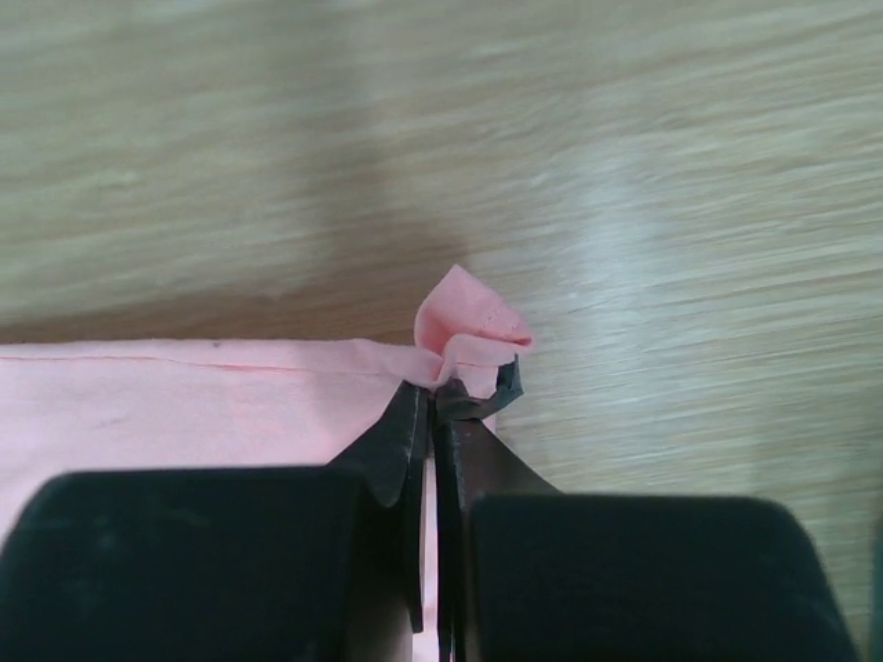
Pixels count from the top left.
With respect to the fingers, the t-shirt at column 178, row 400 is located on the left.
